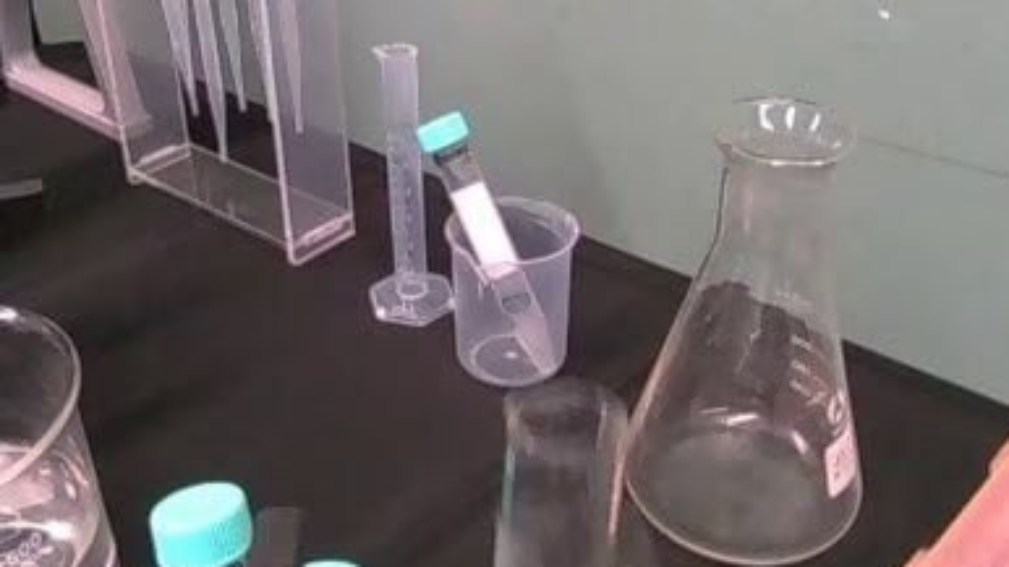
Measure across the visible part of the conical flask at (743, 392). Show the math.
Physical size ≈ 15.7 cm
Edges: (743, 103), (743, 563)
Size in the image = 563 - 103 = 460 px
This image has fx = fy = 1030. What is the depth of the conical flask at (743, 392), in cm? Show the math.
Depth = focal length × physical size / size in the image = 1030 × 15.7 / 460 = 35.2 cm
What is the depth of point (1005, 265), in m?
0.647
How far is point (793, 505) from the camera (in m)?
0.342
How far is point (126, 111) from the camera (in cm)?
62.0
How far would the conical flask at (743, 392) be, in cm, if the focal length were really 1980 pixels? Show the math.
Depth = focal length × physical size / size in the image = 1980 × 15.7 / 460 = 67.6 cm
